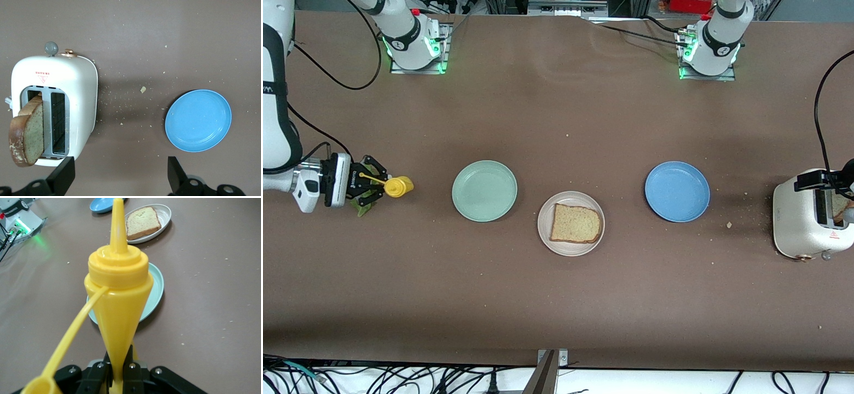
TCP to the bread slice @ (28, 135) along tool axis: 8.6 cm
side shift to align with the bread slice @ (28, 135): left: 15.6 cm
